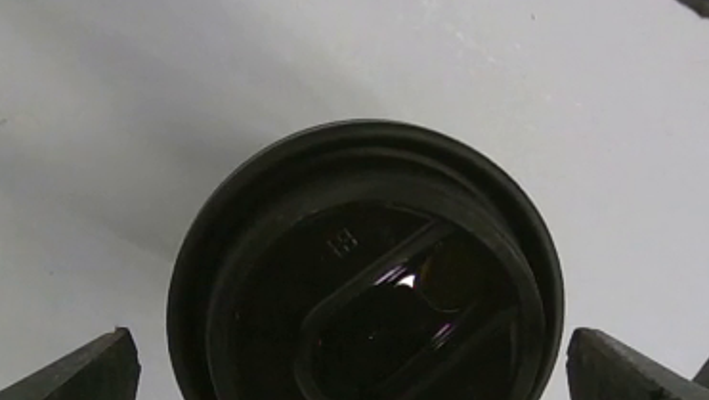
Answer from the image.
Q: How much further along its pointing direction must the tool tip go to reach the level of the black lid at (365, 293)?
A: 1.0 centimeters
